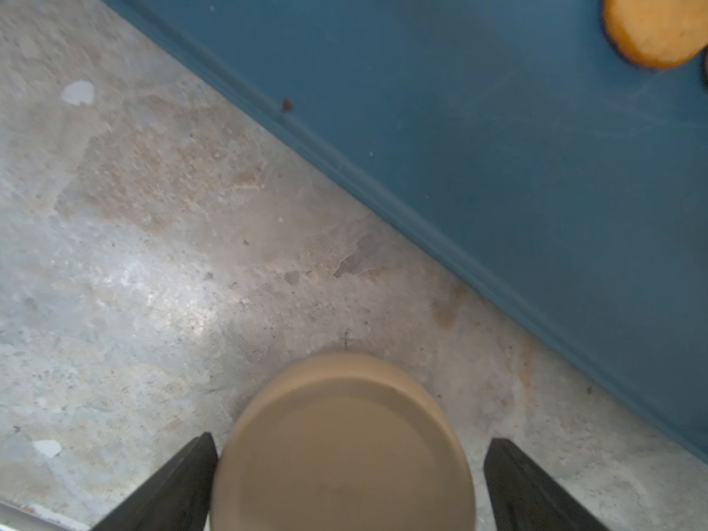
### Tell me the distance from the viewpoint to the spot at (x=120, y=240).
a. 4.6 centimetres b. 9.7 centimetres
b

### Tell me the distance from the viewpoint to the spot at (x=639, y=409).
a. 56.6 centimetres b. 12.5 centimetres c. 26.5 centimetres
b

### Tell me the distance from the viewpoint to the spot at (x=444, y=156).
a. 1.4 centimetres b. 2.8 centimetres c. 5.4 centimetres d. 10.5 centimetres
d

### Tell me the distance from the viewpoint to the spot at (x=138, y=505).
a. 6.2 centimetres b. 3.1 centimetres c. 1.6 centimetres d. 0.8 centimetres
a

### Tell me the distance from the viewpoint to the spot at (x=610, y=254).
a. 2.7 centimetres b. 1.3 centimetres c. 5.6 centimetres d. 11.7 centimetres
d

